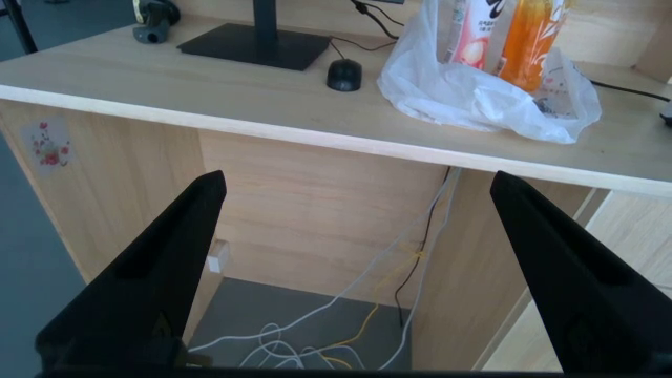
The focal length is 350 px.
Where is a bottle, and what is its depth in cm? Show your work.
Position in the image: (540, 15)
Edge pixels: (510, 31), (552, 46)
Size in the image = √((552 − 510)² + (46 − 31)²) = 45 px
Real size ≈ 6.0 cm
Depth = focal length × real size ÷ size in the image = 350 × 6.0 ÷ 45 = 46.7 cm
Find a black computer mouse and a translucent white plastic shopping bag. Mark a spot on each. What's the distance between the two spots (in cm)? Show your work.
Black computer mouse: pixel (343, 78), depth ≈ 51.0 cm
Translucent white plastic shopping bag: pixel (446, 93), depth ≈ 42.7 cm
Difference across the image ≈ 13.4 cm
Depth difference = 51.0 − 42.7 = 8.3 cm
Total distance = √(difference across the image² + depth difference²) = √(13.4² + 8.3²) = 15.8 cm
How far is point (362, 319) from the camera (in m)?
1.283
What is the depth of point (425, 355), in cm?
103.0
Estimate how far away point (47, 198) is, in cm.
57.7
